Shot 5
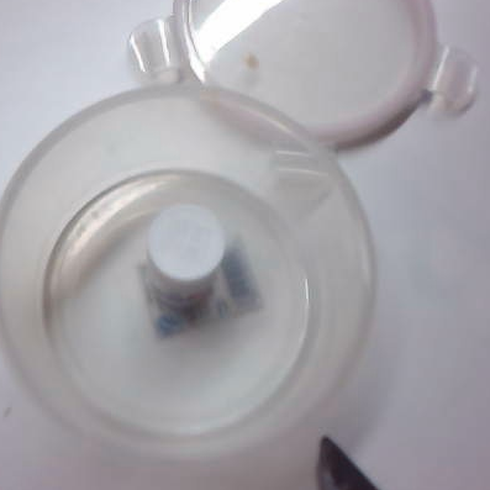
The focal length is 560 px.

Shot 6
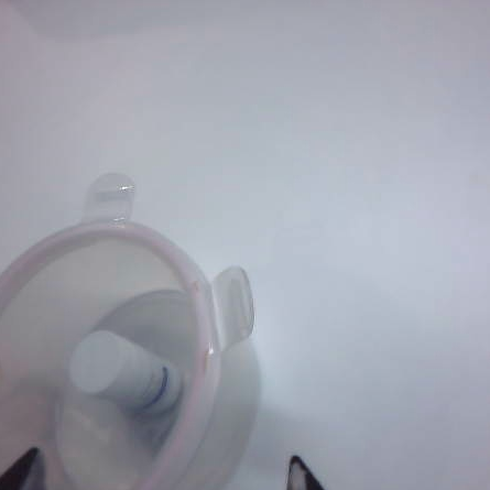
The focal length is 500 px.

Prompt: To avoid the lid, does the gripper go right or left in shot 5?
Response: left

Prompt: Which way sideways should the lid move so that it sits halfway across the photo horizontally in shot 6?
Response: right

